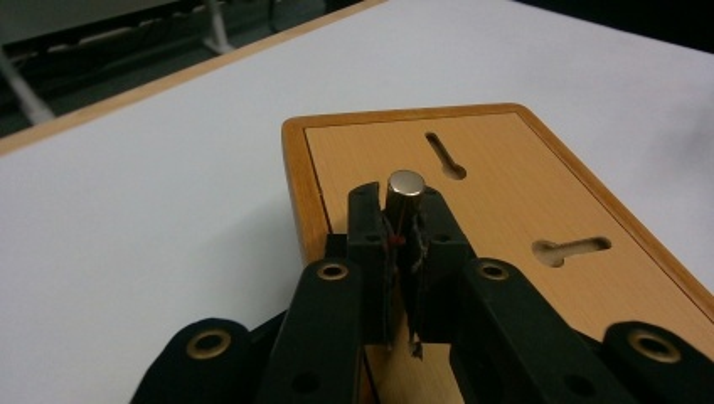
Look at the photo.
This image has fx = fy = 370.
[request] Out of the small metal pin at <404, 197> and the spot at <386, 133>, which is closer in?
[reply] small metal pin at <404, 197>
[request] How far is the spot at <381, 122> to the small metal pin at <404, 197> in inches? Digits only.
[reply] 3.2
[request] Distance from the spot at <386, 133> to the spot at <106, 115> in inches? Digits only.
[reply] 9.7
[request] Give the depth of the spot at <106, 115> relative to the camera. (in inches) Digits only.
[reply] 11.1
